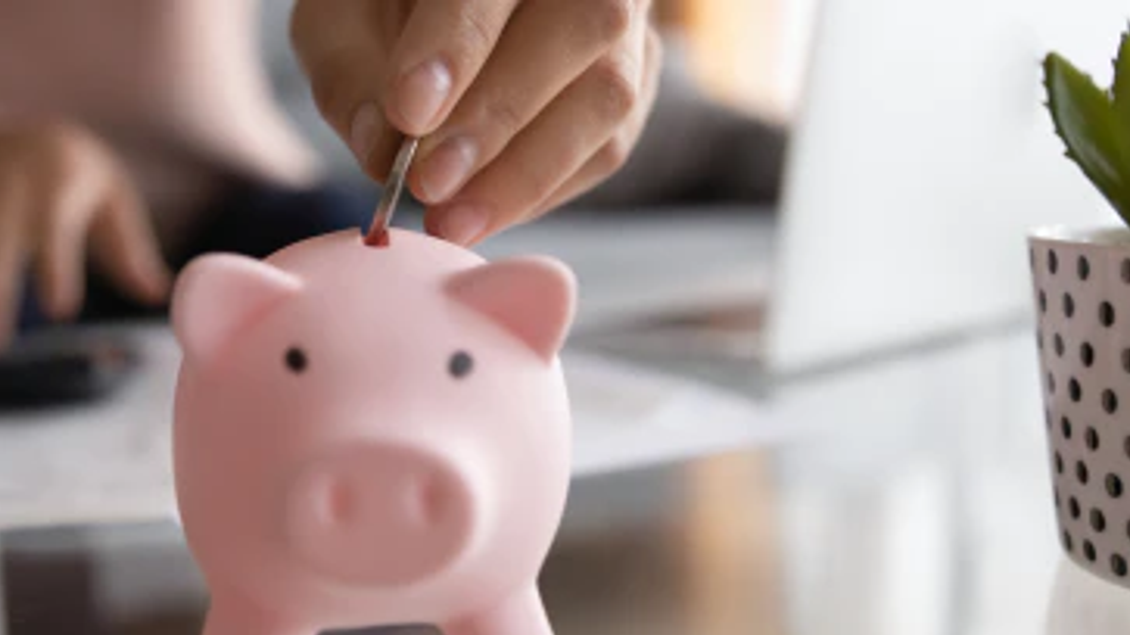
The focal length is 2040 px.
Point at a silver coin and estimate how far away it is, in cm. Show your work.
Location: (393, 188)
Endpoints: (371, 241), (412, 138)
Apparent size = √((412 - 371)² + (241 - 138)²) = 111 px
True size ≈ 2.2 cm
Distance = focal length × true size / apparent size = 2040 × 2.2 / 111 = 40.4 cm
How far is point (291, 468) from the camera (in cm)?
35.6
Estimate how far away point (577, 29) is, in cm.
42.4
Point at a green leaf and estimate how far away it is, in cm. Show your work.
Location: (1084, 122)
Endpoints: (1053, 54), (1115, 197)
Apparent size = √((1115 - 1053)² + (197 - 54)²) = 156 px
True size ≈ 3.3 cm
Distance = focal length × true size / apparent size = 2040 × 3.3 / 156 = 43.2 cm
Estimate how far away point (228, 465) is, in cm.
36.4
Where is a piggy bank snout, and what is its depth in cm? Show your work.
Location: (381, 515)
Endpoints: (287, 518), (477, 508)
Apparent size = √((477 - 287)² + (518 - 508)²) = 190 px
True size ≈ 3.3 cm
Distance = focal length × true size / apparent size = 2040 × 3.3 / 190 = 35.4 cm
